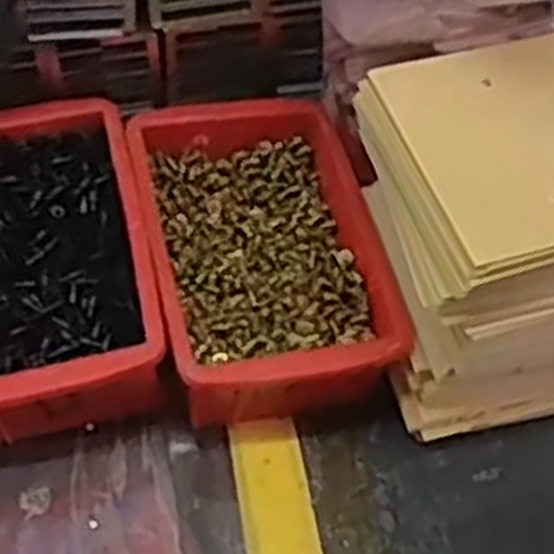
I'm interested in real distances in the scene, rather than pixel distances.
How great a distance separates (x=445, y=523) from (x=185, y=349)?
0.434 feet

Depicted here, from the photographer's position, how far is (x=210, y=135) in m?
0.485

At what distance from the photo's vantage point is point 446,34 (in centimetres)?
40.5

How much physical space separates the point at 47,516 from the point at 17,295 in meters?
0.094

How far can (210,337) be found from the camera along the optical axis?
425 millimetres

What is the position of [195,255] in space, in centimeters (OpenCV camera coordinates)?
(-3.6, -0.9, 45.7)

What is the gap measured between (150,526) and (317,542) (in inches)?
2.68

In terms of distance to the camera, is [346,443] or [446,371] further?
[346,443]

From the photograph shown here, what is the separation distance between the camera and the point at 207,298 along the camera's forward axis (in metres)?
0.442

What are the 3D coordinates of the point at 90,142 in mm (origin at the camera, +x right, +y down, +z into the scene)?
(-85, -61, 471)

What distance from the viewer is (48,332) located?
1.399 ft

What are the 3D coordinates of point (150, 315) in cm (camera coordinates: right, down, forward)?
(-5.0, 1.6, 40.8)

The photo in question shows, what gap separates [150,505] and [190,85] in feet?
0.687

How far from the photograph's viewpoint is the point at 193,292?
442 mm

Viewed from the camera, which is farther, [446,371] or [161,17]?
[161,17]

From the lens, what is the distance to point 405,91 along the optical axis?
38.8 centimetres

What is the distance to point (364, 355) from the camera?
1.349 feet

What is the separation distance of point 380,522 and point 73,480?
129 millimetres

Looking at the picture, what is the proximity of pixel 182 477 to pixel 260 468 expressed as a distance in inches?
1.29

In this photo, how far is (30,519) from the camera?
1.358 feet

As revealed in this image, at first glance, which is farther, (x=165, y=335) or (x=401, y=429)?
(x=401, y=429)
